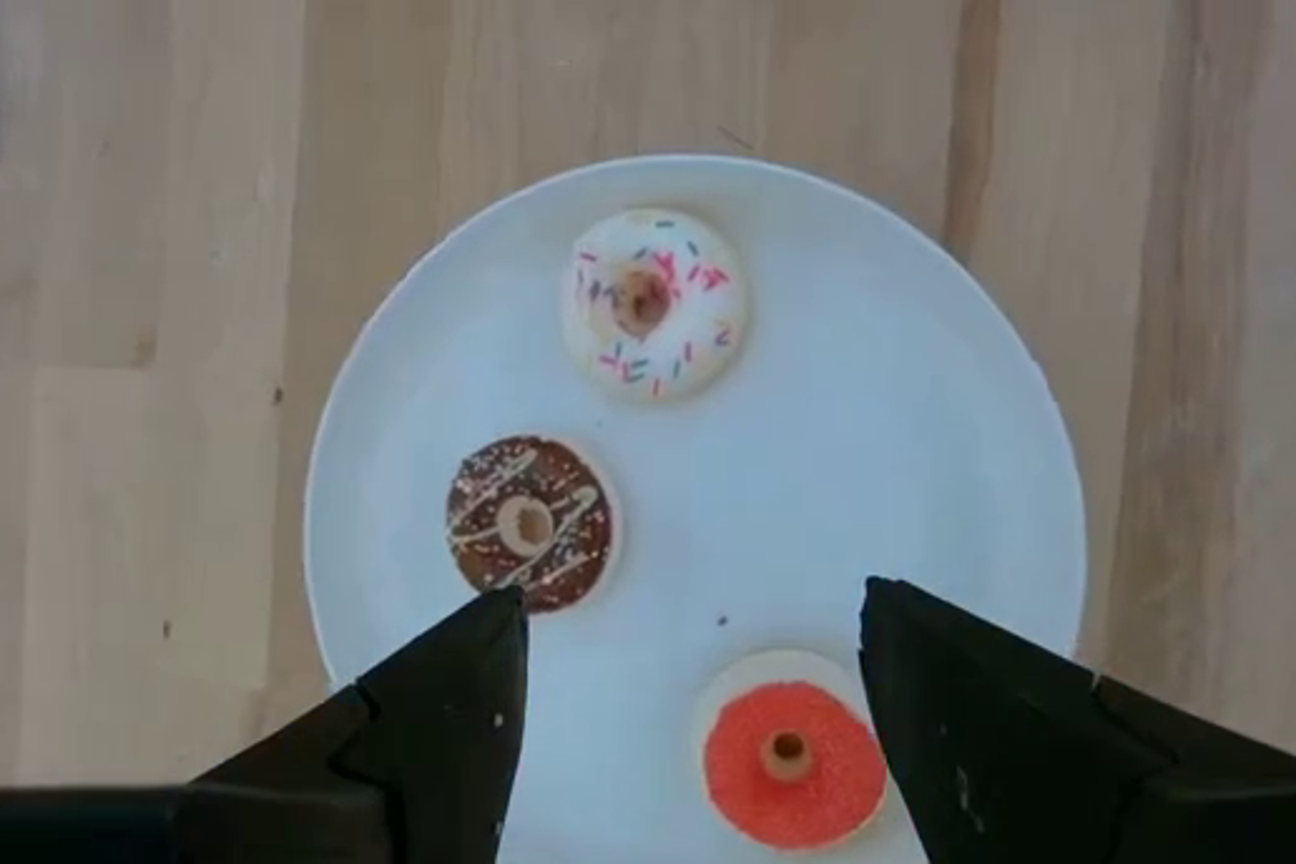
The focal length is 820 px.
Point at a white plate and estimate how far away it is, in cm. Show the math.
Location: (983, 453)
Endpoints: (305, 529), (1083, 529)
Size in the image = 1083 - 305 = 778 px
True size ≈ 20.8 cm
Depth = focal length * true size / size in the image = 820 * 20.8 / 778 = 21.9 cm
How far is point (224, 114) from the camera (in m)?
0.252
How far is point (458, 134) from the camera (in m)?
0.238
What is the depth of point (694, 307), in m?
0.213
